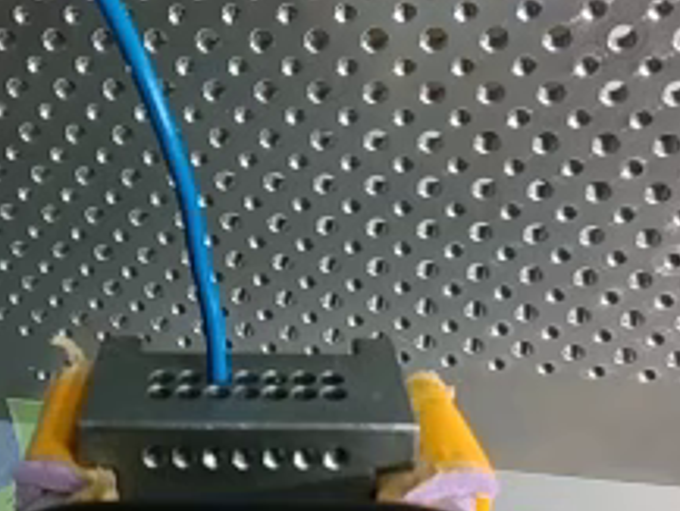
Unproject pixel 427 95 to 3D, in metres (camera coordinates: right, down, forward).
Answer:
(0.031, -0.058, 0.346)

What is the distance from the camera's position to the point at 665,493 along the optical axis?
1.501ft

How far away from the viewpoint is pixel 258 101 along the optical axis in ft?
1.156

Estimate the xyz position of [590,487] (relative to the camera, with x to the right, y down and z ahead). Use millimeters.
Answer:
(117, 110, 462)

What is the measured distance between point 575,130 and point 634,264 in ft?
0.214

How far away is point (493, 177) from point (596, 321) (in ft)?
0.267

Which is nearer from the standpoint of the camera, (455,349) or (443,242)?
(443,242)

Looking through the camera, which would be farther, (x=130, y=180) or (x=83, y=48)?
(x=130, y=180)

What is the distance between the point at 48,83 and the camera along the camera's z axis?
0.357m

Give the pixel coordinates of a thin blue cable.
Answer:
(155, 95)

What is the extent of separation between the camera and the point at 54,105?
0.364m

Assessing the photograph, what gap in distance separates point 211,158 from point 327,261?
0.068 m

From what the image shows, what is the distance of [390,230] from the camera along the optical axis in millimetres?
381

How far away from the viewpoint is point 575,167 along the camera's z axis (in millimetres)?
358

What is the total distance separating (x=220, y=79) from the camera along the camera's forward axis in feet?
1.144

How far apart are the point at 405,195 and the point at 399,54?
0.059m

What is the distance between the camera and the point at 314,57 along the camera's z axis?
33.9 cm

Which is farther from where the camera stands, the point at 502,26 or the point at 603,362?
the point at 603,362
